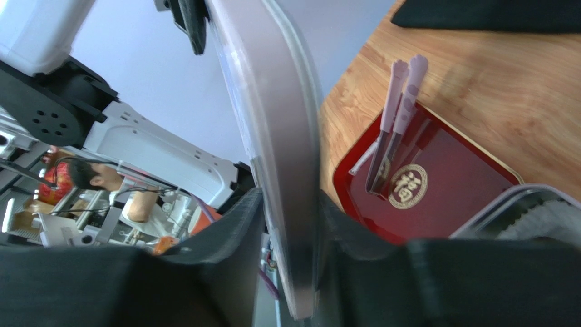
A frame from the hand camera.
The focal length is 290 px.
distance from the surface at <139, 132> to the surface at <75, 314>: 38.8 centimeters
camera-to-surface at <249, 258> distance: 9.3 centimeters
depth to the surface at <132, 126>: 37.2 centimeters
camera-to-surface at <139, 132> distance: 37.5 centimeters
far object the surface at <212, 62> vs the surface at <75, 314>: the surface at <212, 62>
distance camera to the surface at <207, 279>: 4.8 centimeters
